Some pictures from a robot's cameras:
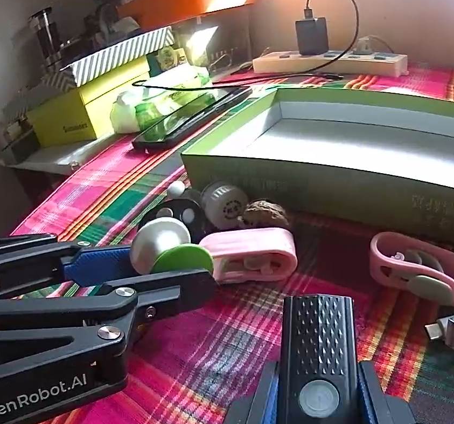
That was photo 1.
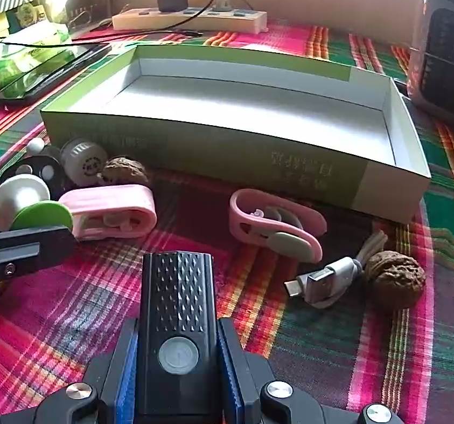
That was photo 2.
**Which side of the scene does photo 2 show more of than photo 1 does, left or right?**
right

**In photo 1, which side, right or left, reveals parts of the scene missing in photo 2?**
left

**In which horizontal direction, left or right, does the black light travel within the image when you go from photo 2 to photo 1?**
right

